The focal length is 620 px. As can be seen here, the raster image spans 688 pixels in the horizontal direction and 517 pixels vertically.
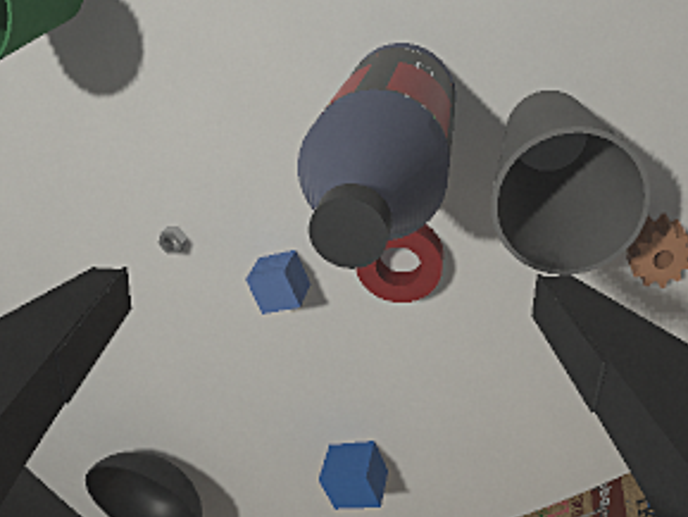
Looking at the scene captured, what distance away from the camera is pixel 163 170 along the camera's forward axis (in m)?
0.451

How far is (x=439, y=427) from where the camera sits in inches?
20.89

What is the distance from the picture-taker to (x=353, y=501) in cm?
53.9

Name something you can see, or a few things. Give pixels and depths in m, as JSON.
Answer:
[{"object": "cup", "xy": [565, 187], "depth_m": 0.368}, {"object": "gear", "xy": [665, 260], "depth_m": 0.393}, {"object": "nut", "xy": [177, 237], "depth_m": 0.467}, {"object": "block", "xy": [279, 282], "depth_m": 0.442}, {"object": "bottle", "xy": [379, 156], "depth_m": 0.246}]

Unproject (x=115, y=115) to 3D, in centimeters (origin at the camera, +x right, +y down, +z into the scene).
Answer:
(-17.3, -10.3, 43.6)

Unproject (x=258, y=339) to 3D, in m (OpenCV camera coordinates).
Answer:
(-0.071, 0.069, 0.517)

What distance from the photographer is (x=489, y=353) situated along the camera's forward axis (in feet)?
1.571

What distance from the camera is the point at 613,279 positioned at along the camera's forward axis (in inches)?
16.75

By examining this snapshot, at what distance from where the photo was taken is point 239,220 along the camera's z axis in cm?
46.0

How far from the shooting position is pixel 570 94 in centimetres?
36.4

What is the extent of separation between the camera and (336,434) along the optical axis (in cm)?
55.9
